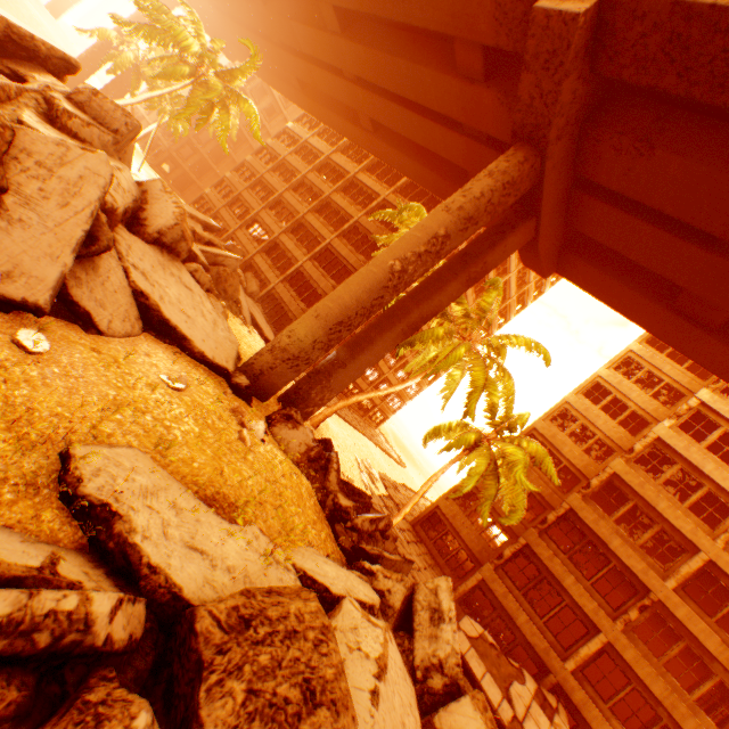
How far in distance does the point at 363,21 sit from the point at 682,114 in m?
18.5

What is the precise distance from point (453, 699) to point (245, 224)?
1513 inches

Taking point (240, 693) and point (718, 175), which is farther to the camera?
point (718, 175)

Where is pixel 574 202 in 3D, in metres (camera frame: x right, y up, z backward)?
(8.72, 6.74, -15.12)

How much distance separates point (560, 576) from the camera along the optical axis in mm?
18312

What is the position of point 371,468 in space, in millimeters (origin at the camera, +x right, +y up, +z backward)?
(571, -8042, -28125)

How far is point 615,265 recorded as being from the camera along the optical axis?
16391 millimetres

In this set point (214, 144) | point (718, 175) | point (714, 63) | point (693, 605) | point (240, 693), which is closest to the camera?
point (240, 693)

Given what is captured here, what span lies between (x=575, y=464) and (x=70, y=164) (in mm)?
28526

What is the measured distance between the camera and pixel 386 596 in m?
7.67

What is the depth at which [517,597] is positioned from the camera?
18719mm

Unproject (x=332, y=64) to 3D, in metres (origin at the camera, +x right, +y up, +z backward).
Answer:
(-2.19, 20.24, -24.58)

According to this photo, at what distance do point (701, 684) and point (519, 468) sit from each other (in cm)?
1372

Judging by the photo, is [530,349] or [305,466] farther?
[530,349]

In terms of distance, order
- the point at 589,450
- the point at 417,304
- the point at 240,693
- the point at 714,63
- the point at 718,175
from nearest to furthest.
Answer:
the point at 240,693 → the point at 714,63 → the point at 718,175 → the point at 417,304 → the point at 589,450

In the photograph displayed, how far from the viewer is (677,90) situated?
968 cm

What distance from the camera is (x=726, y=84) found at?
28.9ft

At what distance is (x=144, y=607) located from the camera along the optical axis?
3.60 m

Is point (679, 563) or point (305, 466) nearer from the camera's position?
point (305, 466)

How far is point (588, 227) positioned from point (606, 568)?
53.5 ft

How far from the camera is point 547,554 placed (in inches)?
744

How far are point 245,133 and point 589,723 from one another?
63.9m

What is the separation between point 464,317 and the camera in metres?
17.8
